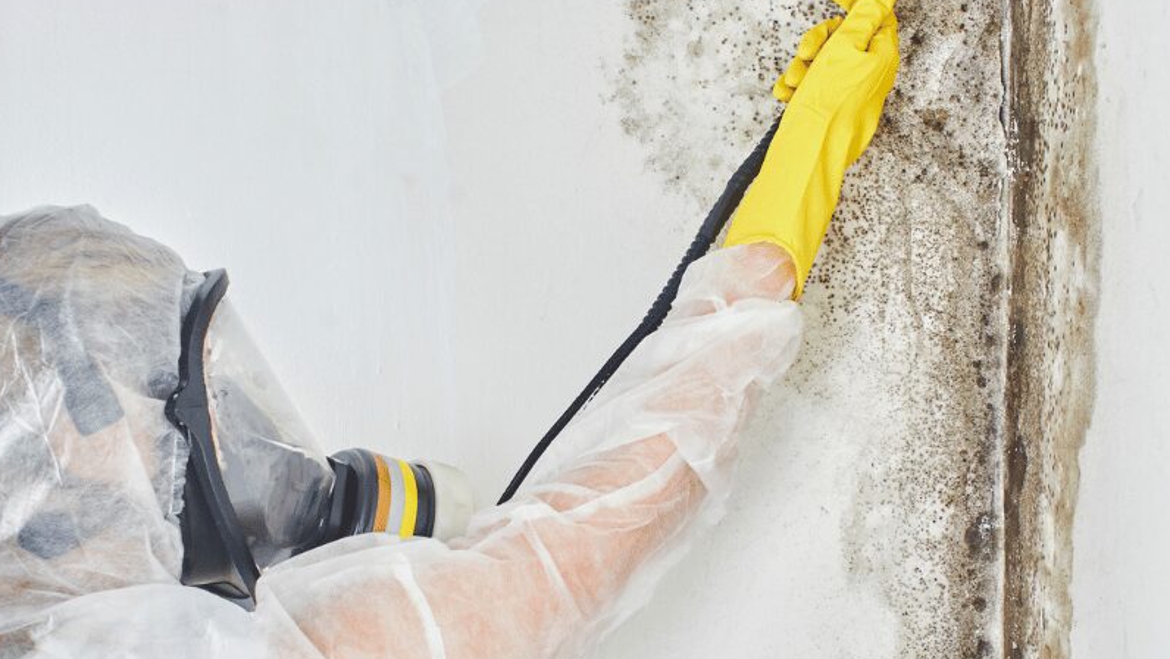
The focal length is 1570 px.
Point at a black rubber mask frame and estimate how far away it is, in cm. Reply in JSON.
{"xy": [205, 471], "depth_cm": 98.0}
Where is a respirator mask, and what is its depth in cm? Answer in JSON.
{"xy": [278, 467], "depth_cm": 105.4}
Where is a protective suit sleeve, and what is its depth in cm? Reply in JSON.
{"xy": [518, 580], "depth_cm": 104.3}
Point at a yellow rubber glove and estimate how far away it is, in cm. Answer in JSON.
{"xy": [823, 122], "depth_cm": 125.9}
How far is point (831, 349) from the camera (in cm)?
138.4
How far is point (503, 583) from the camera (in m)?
1.037
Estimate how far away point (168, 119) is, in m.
1.409
